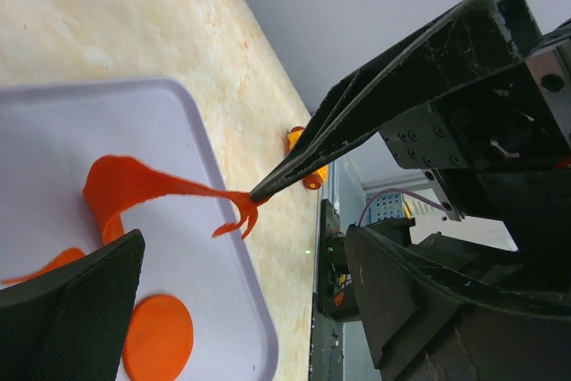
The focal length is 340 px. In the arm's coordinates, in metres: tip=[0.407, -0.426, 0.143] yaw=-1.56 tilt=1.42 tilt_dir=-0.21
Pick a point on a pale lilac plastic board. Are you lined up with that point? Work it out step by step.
Pale lilac plastic board: at (7, 144)
Where the gripper would land if lowered vertically: (91, 267)
Error right in the image: about -0.065 m
Error up in the image: about 0.053 m
Image right, in the arm's axes = (cos(yaw), sin(yaw)) = (cos(-1.56), sin(-1.56)) = (0.011, -1.000)
Image up, in the arm's axes = (-sin(yaw), cos(yaw)) = (1.000, 0.011)
Move = error right * image right + error up * image up = -0.065 * (0.011, -1.000) + 0.053 * (1.000, 0.011) = (0.052, 0.066) m
Target = tip + move = (0.407, -0.426) + (0.052, 0.066) = (0.459, -0.360) m
Length of the move = sqrt(0.052^2 + 0.066^2) = 0.084 m
Lined up (within 0.02 m)? 0.084 >= 0.02, so no
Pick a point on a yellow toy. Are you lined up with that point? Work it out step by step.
Yellow toy: at (312, 186)
Where the gripper would land if lowered vertically: (91, 267)
Error right in the image: about 0.351 m
Error up in the image: about 0.195 m
Image right, in the arm's axes = (cos(yaw), sin(yaw)) = (cos(-1.56), sin(-1.56)) = (0.011, -1.000)
Image up, in the arm's axes = (-sin(yaw), cos(yaw)) = (1.000, 0.011)
Move = error right * image right + error up * image up = 0.351 * (0.011, -1.000) + 0.195 * (1.000, 0.011) = (0.199, -0.349) m
Target = tip + move = (0.407, -0.426) + (0.199, -0.349) = (0.606, -0.775) m
Length of the move = sqrt(0.199^2 + (-0.349)^2) = 0.402 m
Lined up (within 0.02 m)? 0.402 >= 0.02, so no
